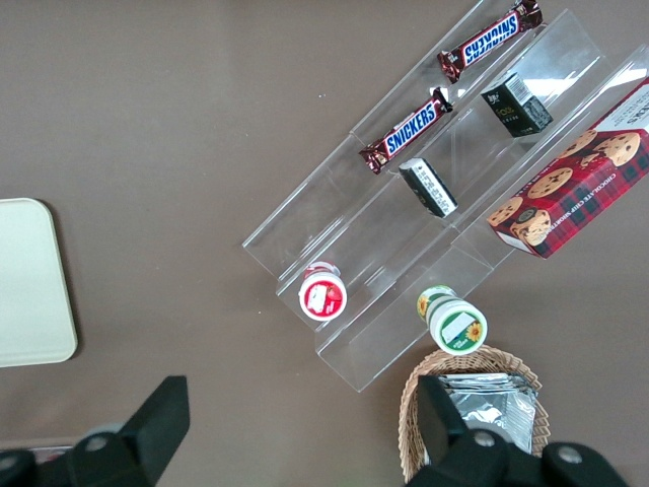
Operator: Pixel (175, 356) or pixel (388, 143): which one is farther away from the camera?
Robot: pixel (175, 356)
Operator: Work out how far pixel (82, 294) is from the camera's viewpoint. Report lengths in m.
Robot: 0.60
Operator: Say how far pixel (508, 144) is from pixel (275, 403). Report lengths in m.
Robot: 0.52
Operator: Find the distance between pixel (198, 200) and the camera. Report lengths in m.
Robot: 0.58
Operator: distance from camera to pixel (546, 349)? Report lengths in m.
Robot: 0.64
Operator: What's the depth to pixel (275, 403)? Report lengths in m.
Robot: 0.64
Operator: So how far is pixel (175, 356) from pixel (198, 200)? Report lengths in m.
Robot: 0.25
